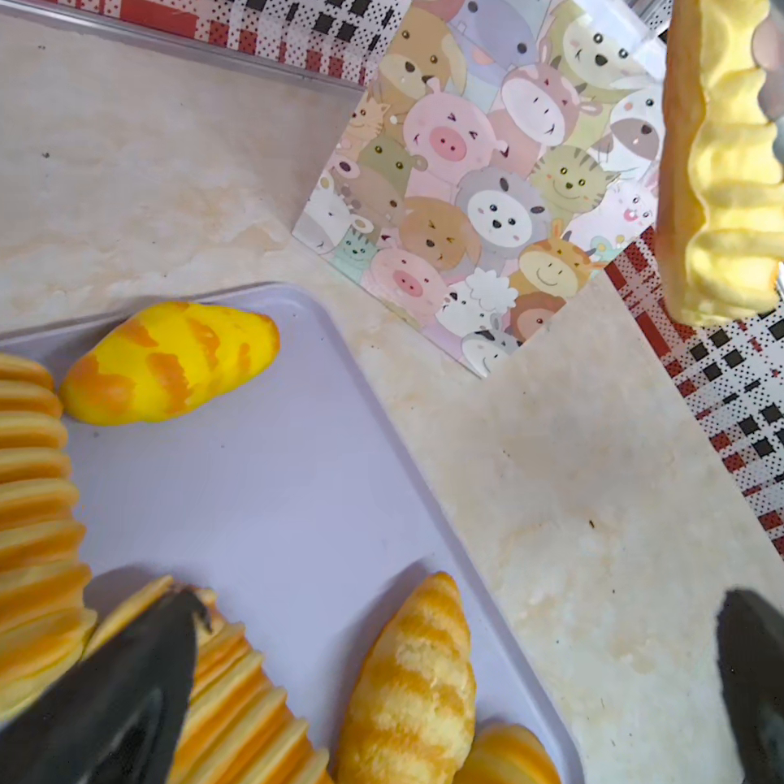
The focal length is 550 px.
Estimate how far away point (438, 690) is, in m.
0.278
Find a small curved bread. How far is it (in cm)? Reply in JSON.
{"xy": [405, 741], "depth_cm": 26.4}
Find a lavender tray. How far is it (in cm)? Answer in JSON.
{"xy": [270, 497], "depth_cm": 33.1}
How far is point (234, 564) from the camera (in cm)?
30.0
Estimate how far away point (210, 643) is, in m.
0.241
